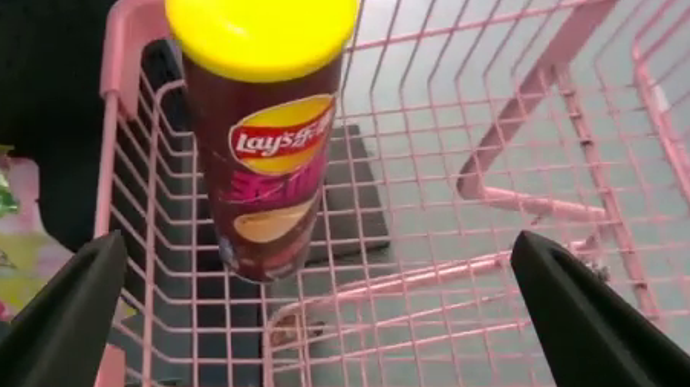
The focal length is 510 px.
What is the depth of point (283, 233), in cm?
30.4
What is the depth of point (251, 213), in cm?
27.8
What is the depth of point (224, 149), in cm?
22.9
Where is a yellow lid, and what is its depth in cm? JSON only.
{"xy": [260, 35], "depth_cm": 18.1}
